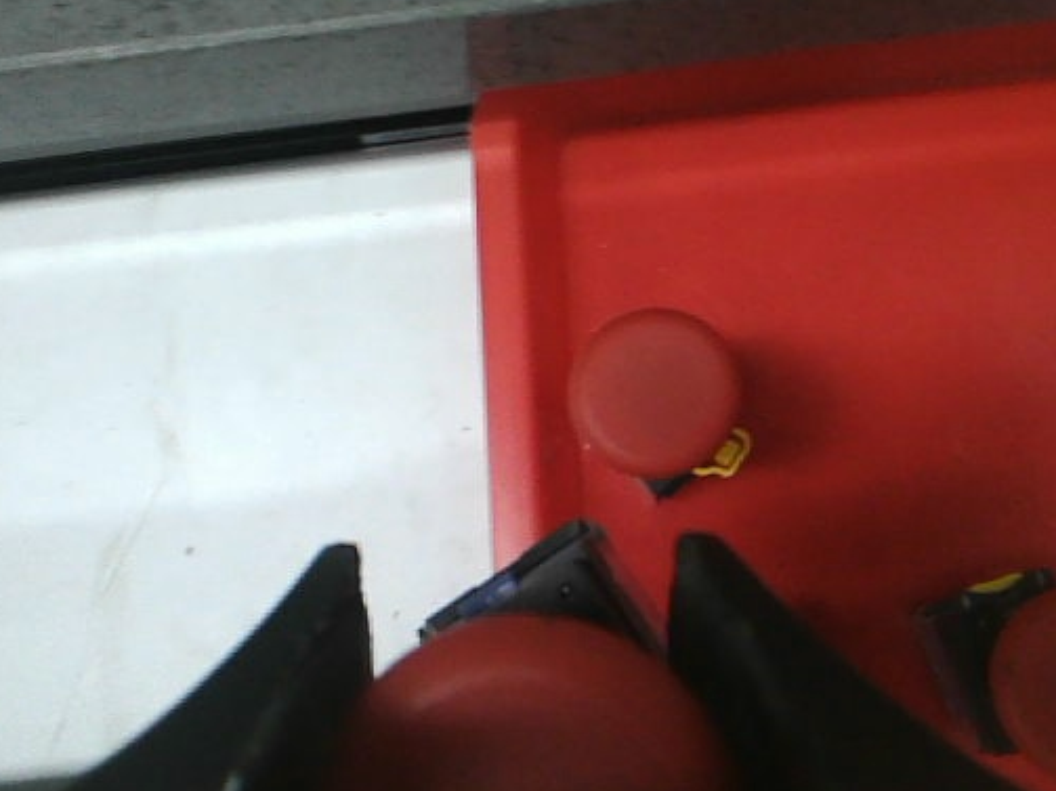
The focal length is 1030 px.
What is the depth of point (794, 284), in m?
0.303
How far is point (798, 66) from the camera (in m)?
0.285
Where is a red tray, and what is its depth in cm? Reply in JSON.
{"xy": [943, 217], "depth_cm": 30.4}
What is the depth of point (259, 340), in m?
0.322
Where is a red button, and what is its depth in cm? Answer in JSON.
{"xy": [534, 729], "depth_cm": 8.4}
